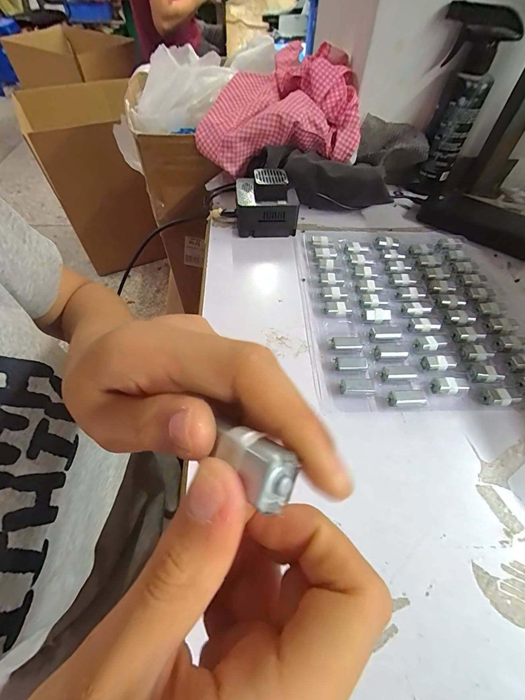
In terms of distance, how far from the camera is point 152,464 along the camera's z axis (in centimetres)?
35.4

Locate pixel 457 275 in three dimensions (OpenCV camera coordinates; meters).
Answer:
(0.235, -0.090, 0.375)

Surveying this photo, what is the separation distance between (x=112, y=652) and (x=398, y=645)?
19.6 centimetres

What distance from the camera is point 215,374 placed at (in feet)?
0.28

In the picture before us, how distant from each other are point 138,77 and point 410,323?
678 mm

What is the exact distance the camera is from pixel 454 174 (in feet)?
1.58

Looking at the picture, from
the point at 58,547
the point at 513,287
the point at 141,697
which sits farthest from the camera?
the point at 513,287

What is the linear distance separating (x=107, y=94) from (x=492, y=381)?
194.3 cm

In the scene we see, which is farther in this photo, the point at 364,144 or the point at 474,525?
the point at 364,144

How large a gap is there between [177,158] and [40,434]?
44.1cm

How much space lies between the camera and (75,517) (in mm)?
229

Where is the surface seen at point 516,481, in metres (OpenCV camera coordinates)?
(0.200, 0.104, 0.243)

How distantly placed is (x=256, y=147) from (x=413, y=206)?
24.8cm

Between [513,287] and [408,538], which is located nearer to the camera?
[408,538]

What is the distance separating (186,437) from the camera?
7.8 cm

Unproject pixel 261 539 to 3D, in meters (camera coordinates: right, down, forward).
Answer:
(0.000, 0.055, 0.090)

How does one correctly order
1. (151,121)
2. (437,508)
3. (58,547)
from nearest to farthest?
(58,547) < (437,508) < (151,121)

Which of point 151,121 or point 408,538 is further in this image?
point 151,121

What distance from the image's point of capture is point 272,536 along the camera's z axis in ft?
0.29

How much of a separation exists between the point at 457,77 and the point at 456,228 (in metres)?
0.20

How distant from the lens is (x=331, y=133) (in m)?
0.45

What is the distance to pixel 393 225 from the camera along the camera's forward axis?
452 mm

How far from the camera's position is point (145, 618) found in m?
0.07
